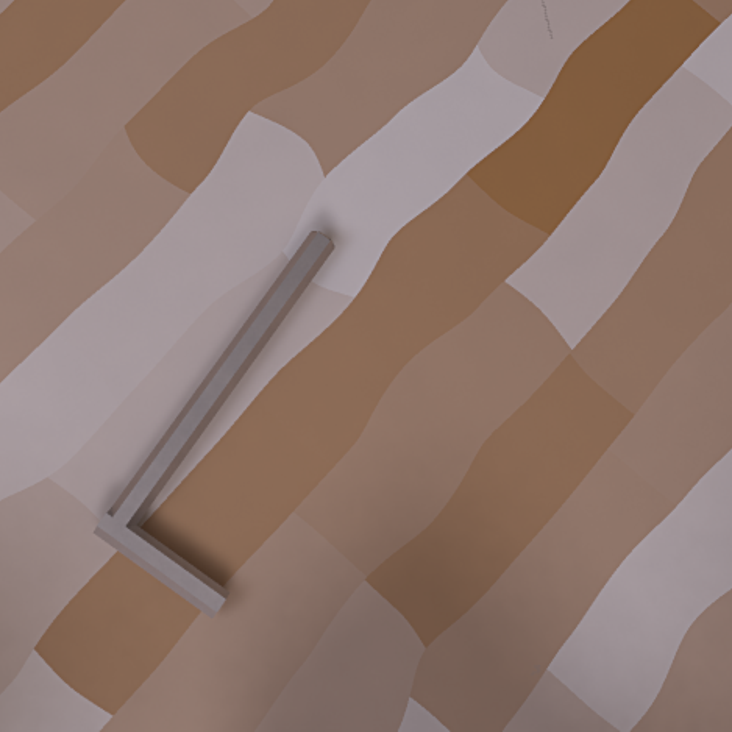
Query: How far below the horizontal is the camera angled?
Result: 77°.
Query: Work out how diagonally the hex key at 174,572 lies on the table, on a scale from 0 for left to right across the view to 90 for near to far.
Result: 56°.
